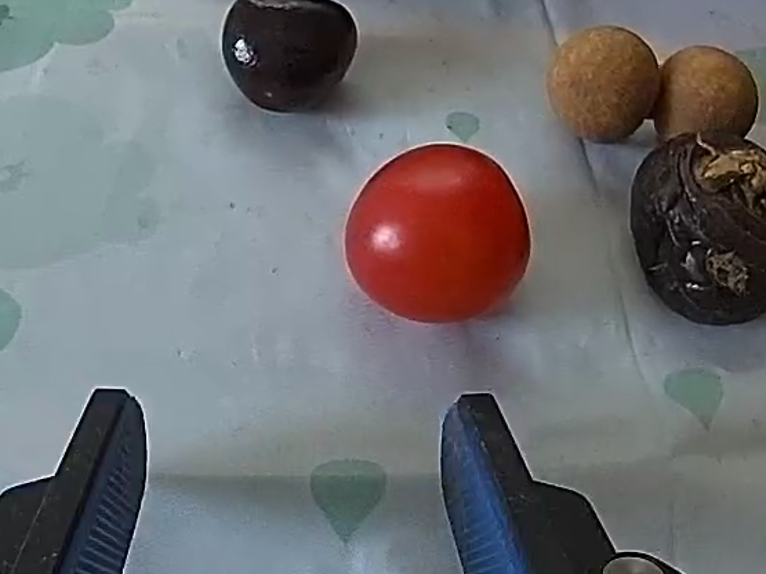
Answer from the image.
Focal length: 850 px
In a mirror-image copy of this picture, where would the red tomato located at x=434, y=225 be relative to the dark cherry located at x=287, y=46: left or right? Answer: left
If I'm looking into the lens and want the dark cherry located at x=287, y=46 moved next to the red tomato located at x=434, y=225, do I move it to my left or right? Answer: left
